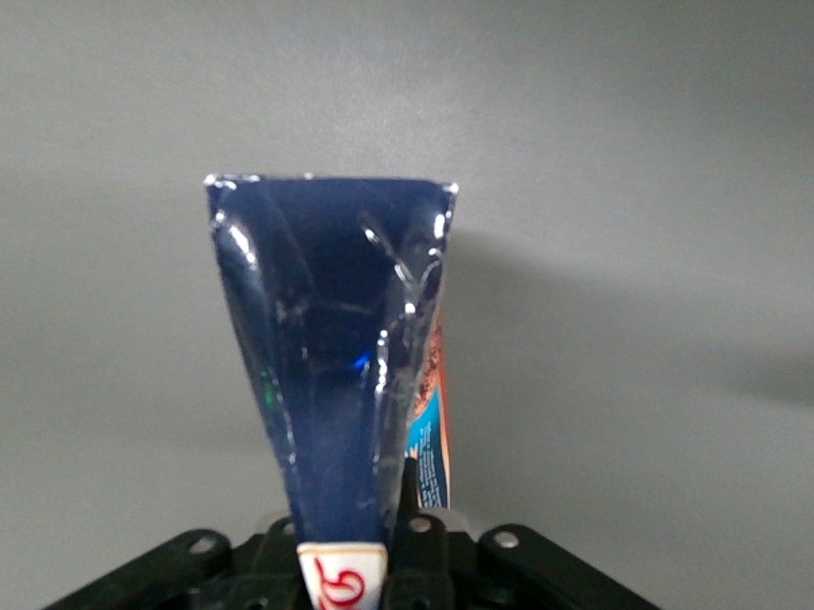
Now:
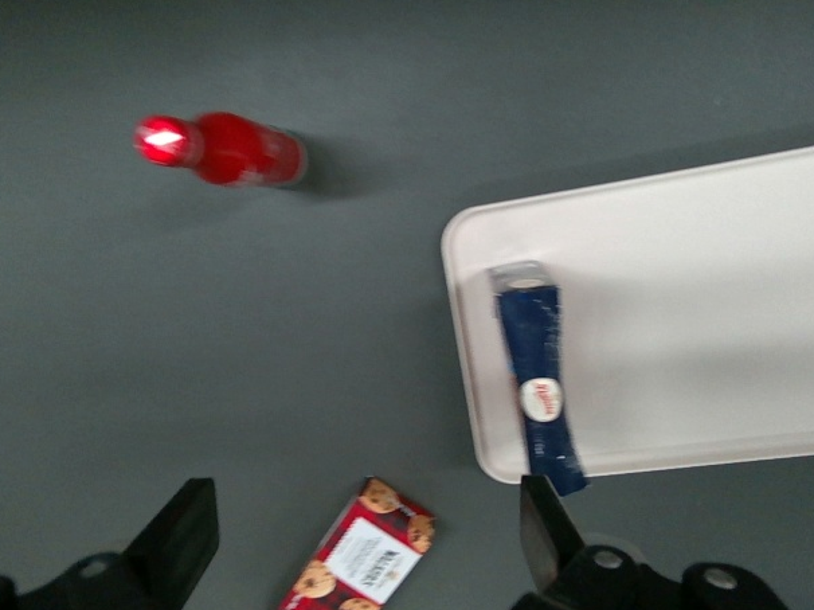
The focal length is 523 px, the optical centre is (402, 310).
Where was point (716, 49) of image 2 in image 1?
out of view
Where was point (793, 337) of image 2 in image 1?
out of view
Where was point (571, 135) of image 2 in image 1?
out of view
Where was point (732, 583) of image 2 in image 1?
on the gripper
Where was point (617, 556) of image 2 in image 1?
on the gripper
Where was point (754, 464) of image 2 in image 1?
out of view
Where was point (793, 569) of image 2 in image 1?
out of view
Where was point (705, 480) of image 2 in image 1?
out of view
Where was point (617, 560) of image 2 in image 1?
on the gripper
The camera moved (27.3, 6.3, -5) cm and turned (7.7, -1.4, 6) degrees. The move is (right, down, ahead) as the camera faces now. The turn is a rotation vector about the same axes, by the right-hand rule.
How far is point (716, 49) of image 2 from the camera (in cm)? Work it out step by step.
In image 1: out of view, so can't triangulate
Depth: about 40.5 cm
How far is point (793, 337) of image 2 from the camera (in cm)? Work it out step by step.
In image 1: out of view, so can't triangulate
Depth: about 45.9 cm
